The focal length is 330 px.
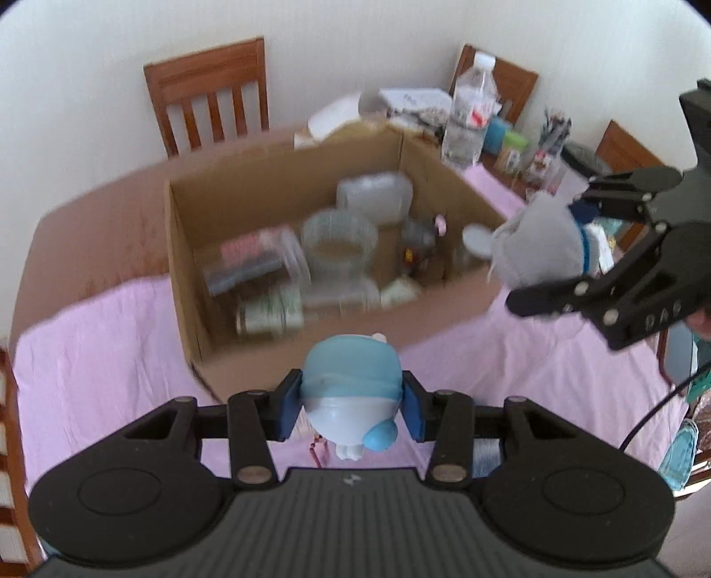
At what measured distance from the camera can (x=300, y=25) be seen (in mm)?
821

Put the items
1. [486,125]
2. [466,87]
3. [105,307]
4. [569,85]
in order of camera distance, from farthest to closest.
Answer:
[569,85] > [486,125] > [466,87] > [105,307]

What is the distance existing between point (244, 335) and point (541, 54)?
134.2 cm

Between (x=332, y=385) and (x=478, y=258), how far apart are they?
20.9cm

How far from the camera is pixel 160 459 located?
0.192 ft

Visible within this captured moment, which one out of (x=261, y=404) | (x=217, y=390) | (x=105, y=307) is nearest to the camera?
(x=261, y=404)

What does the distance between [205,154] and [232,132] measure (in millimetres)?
559

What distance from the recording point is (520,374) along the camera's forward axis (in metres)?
0.305

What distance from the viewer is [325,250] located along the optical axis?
0.384 meters

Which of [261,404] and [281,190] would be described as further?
[281,190]

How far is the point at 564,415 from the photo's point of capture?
277 mm

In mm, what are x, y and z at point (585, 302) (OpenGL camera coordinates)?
(111, -2, -130)

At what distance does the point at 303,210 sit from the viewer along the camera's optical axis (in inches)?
15.79

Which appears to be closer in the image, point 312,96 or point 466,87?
point 466,87

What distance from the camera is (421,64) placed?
1150mm

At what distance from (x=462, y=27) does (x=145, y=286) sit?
1.574m

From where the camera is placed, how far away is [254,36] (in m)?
0.785

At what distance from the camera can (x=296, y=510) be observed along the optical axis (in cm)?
4.8

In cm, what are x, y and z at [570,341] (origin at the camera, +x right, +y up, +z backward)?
(26.1, -5.1, -33.3)

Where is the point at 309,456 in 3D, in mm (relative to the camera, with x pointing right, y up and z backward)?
(-36, -129, -248)

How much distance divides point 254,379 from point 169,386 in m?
0.120

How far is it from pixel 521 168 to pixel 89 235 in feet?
2.516

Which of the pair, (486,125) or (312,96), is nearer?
(486,125)
